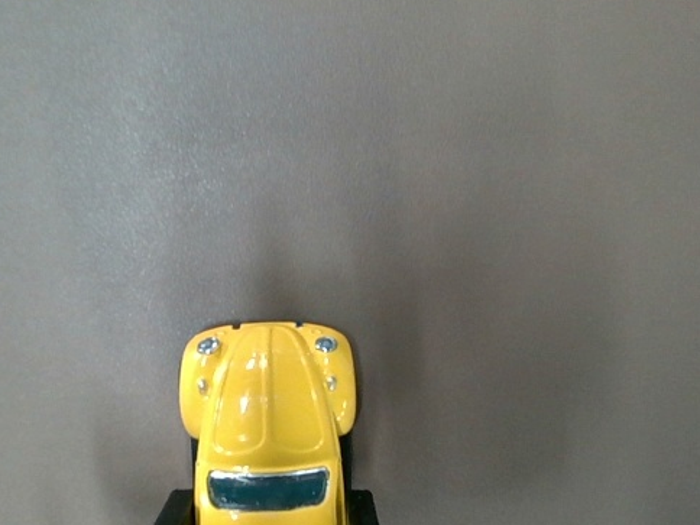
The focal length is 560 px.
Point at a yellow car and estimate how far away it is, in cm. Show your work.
Pixel: (266, 388)
Endpoints: (194, 485), (343, 485)
Apparent size = 343 − 194 = 149 px
True size ≈ 3.7 cm
Distance = focal length × true size ÷ apparent size = 560 × 3.7 ÷ 149 = 13.9 cm
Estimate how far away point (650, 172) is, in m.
0.156
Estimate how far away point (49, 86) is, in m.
0.149
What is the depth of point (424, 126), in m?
0.153
